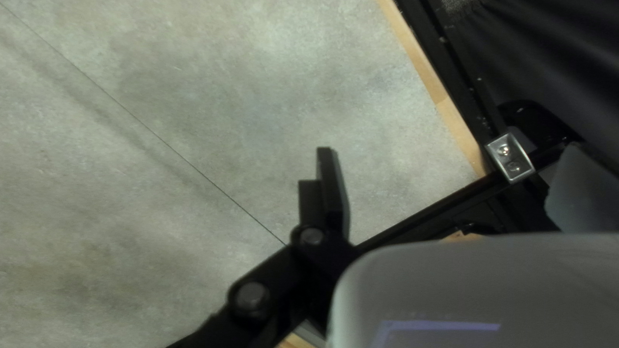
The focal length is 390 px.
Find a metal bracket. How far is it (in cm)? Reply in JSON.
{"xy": [504, 147], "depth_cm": 28.2}
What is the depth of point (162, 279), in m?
0.35
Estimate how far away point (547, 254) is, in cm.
7.8
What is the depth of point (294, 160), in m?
0.28
